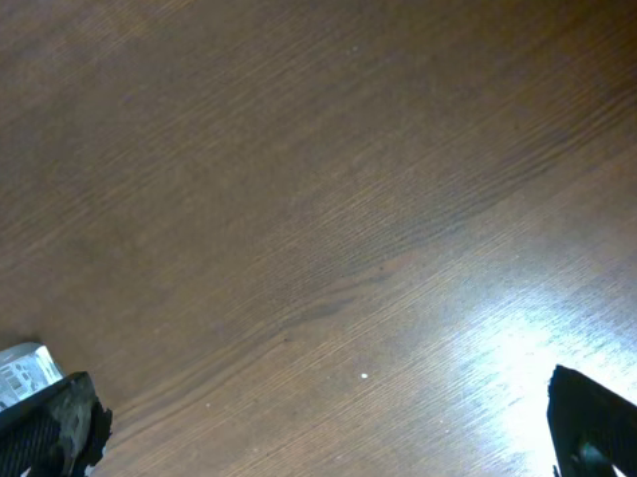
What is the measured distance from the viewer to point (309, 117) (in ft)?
1.171

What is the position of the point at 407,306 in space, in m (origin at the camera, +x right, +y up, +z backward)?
(0.074, -0.057, -0.366)

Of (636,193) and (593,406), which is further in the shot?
(636,193)

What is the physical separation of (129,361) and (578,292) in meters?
0.382

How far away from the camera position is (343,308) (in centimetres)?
36.3

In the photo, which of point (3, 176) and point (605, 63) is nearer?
point (3, 176)

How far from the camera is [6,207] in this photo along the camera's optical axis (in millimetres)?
345

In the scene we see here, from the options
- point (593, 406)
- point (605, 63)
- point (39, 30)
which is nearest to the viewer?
point (593, 406)

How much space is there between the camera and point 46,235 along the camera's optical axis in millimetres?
347

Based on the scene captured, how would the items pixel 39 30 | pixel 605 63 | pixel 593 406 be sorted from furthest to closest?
pixel 605 63 > pixel 39 30 > pixel 593 406

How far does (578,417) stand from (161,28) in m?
0.380

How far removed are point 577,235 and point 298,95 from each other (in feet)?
0.860

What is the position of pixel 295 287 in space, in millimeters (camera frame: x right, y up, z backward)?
(-19, -41, -360)

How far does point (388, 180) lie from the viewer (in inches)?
14.25

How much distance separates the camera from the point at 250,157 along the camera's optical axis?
35.5 centimetres

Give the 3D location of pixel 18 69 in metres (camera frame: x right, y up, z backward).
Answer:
(-0.244, 0.138, -0.343)

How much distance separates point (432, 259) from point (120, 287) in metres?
0.259

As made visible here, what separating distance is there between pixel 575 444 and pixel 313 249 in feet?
0.936

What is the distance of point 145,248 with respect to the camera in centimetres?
35.2

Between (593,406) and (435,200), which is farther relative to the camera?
(435,200)

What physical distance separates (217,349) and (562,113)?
0.349 meters

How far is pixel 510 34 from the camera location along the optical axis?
1.196 feet

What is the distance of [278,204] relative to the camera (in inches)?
14.07
